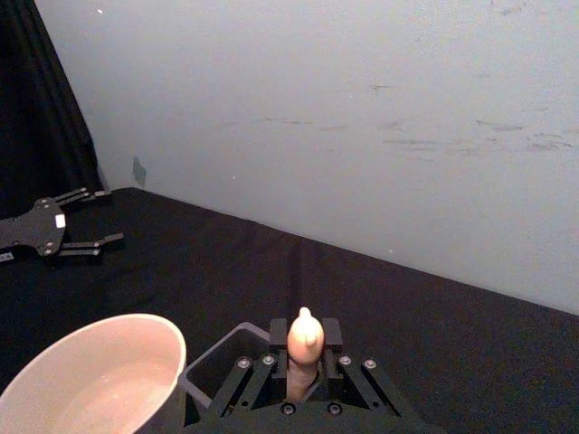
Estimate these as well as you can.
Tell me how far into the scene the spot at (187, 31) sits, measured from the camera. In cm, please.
Looks like 53.8 centimeters.
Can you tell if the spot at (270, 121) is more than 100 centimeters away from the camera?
No.
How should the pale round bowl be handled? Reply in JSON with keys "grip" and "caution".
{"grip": "hold it by the rim", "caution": "keep it level and avoid knocking it"}
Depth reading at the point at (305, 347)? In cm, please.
Roughly 14.4 centimeters.
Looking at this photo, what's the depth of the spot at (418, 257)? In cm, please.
I'd say 44.6 centimeters.
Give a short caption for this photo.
Robot gripper holding a pale object
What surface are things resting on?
They are on a surface covered with black cloth.
